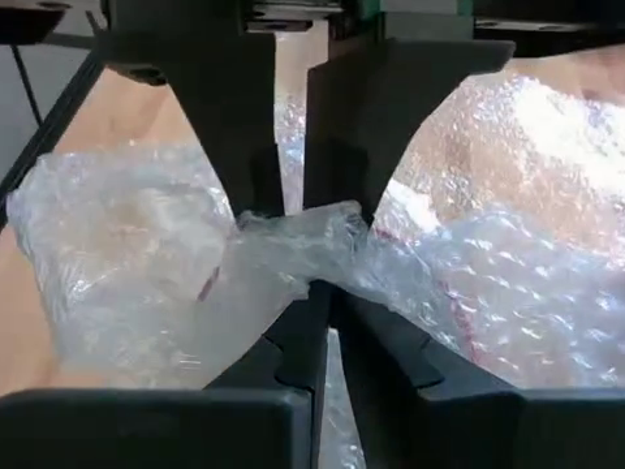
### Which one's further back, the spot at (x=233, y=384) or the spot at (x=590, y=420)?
the spot at (x=233, y=384)

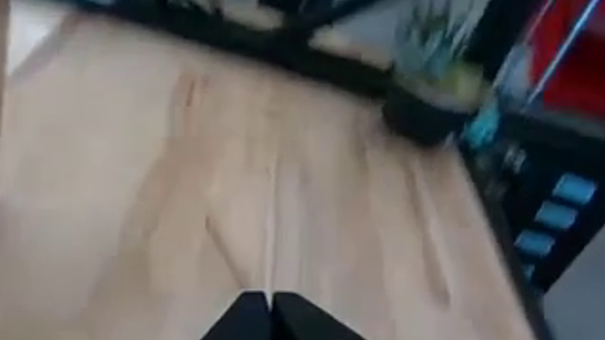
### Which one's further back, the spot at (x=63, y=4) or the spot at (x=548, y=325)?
the spot at (x=63, y=4)

